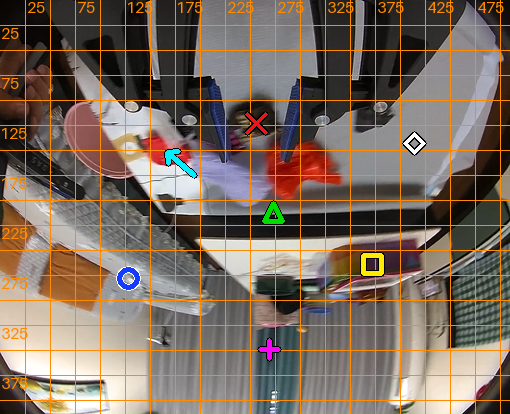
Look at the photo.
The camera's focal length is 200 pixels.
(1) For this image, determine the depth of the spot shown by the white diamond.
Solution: 25.3 cm
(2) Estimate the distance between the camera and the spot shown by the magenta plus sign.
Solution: 168.2 cm
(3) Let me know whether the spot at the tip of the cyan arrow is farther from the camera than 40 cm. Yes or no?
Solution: No
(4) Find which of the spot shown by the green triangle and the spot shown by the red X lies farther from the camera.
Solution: The spot shown by the green triangle
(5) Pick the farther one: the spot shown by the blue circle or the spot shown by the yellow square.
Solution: The spot shown by the blue circle
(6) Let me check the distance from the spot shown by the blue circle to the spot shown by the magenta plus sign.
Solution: 156.6 cm
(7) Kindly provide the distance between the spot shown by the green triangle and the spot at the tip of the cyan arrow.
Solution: 22.7 cm
